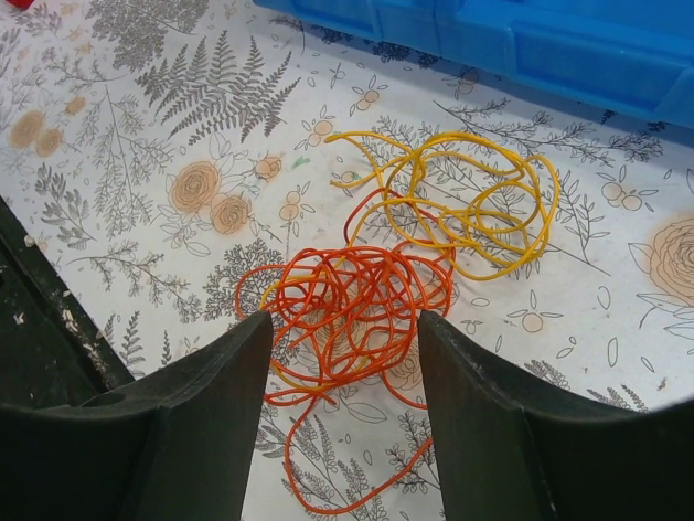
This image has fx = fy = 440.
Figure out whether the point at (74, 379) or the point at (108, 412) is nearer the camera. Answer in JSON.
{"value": "point at (108, 412)"}
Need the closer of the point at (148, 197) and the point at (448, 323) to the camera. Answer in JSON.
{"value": "point at (448, 323)"}
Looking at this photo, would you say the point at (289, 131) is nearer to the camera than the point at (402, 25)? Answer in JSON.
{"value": false}
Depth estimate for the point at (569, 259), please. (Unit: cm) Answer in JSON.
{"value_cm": 20.7}
